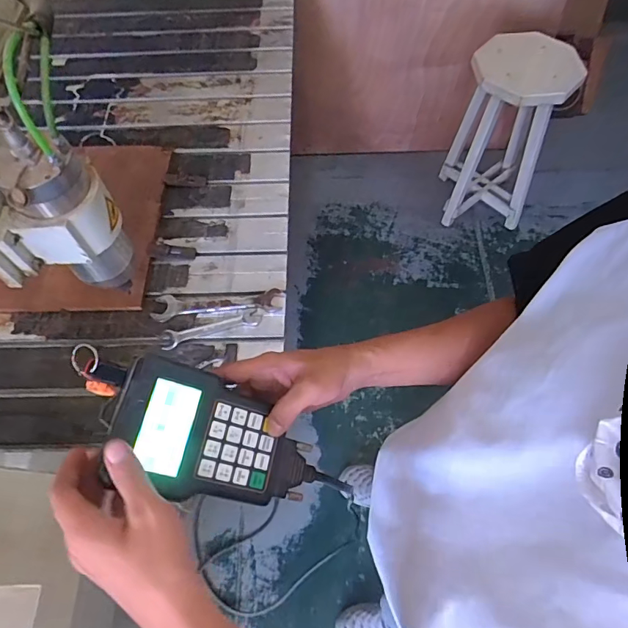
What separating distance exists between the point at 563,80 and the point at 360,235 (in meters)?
0.860

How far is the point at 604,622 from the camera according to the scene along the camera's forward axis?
0.220 m

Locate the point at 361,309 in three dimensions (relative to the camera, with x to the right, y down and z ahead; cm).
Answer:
(18.2, -1.8, 178.3)

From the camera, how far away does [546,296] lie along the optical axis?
34.7 centimetres

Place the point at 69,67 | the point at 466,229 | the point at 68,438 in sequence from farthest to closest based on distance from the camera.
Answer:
the point at 466,229, the point at 69,67, the point at 68,438

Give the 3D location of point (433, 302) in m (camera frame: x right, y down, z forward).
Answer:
(0.464, -0.044, 1.792)

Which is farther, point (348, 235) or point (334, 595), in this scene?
point (348, 235)

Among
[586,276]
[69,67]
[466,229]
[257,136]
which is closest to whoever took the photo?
[586,276]

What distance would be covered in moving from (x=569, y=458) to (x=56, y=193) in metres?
0.622

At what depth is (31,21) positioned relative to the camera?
1.702 ft

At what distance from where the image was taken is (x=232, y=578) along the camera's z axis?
1.339 meters

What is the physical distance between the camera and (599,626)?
221 millimetres

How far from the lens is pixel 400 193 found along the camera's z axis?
6.712 ft

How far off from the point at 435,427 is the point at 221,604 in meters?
1.181

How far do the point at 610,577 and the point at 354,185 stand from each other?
195.4 centimetres

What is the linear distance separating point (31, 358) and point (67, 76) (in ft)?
2.770

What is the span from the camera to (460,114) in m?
2.047

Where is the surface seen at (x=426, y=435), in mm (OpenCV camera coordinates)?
(109, 118, 448)

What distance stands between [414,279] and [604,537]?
5.317ft

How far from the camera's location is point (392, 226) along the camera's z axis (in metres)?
1.943

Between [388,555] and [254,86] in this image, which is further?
[254,86]

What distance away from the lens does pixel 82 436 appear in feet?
2.641

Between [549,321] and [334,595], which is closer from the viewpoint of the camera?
[549,321]
